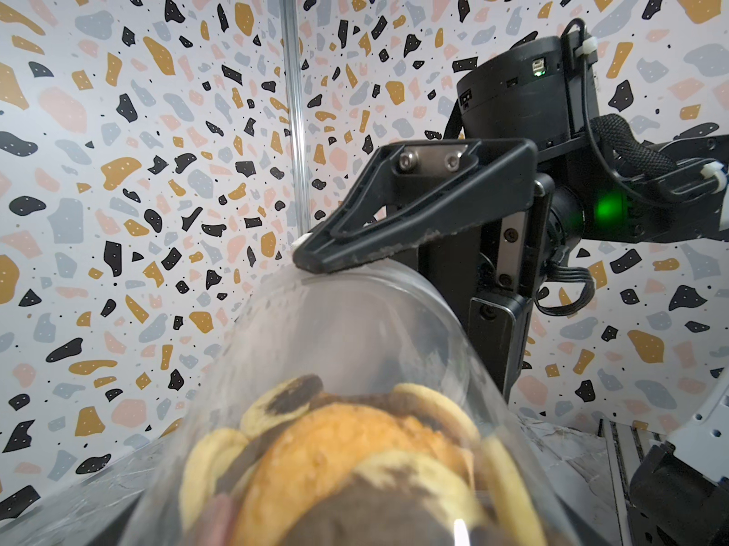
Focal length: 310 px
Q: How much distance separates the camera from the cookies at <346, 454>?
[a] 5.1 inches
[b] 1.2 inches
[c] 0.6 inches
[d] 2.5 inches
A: [d]
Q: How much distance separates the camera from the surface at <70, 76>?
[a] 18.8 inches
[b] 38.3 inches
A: [a]
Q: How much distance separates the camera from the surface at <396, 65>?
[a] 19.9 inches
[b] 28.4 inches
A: [b]
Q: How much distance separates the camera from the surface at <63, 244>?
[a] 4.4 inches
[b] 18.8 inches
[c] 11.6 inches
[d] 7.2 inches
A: [b]
